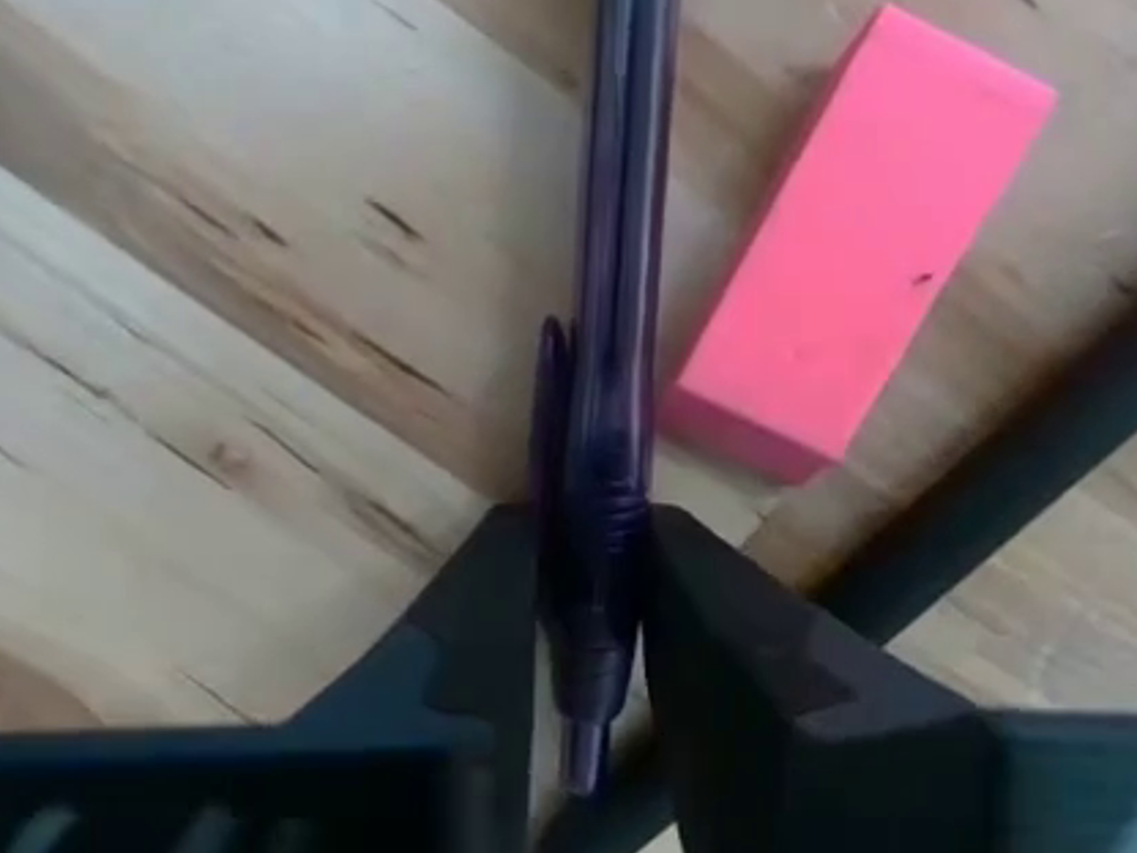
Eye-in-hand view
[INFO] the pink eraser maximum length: 44mm
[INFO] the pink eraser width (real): 18mm
